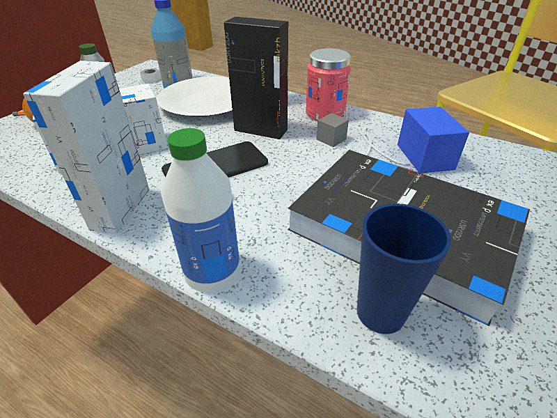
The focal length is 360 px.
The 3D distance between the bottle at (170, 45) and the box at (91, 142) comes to 16.7 inches.
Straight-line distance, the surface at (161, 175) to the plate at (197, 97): 10.7 inches.
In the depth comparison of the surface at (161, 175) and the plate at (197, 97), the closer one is the surface at (161, 175).
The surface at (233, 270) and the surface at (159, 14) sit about 22.6 inches from each other.
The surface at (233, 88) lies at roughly 23.1 inches from the camera.
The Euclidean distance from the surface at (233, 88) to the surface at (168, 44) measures 9.2 inches.
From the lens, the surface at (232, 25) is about 20.6 inches away.
